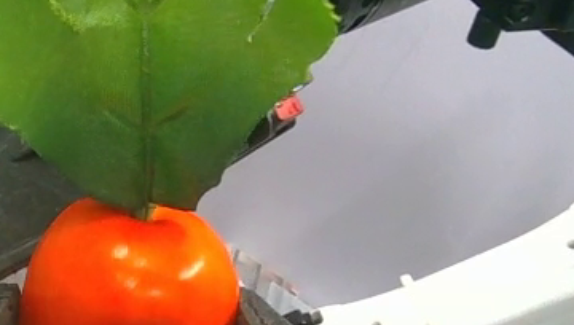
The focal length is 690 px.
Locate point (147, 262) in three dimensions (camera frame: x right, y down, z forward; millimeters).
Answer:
(-25, 18, 119)

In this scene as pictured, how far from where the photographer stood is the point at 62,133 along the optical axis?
4.33 inches

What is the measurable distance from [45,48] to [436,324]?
364 mm

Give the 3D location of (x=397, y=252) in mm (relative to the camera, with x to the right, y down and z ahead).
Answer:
(109, 94, 741)

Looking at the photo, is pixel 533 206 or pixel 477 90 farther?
pixel 533 206

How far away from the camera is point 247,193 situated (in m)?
0.725

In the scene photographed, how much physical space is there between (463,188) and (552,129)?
3.53 inches

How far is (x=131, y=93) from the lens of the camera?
11.0 centimetres

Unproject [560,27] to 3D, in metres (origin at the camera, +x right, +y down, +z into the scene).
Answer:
(0.089, -0.044, 0.261)

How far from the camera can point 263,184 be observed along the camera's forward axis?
0.718 m

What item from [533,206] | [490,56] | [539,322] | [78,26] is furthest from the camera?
[533,206]

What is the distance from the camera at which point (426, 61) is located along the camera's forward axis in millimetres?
653

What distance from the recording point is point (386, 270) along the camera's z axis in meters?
0.752

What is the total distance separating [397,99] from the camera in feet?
2.197

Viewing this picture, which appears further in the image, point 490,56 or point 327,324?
point 490,56

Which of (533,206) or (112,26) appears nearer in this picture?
(112,26)

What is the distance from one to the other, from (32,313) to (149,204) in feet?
0.099

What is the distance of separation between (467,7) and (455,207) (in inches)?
7.55

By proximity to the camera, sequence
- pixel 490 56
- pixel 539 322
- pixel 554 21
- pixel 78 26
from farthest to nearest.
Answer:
1. pixel 490 56
2. pixel 539 322
3. pixel 554 21
4. pixel 78 26

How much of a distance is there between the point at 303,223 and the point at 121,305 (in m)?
0.622

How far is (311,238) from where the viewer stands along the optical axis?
74.1cm

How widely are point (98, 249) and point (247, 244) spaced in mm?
638

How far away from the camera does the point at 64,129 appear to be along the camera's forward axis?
4.33 inches
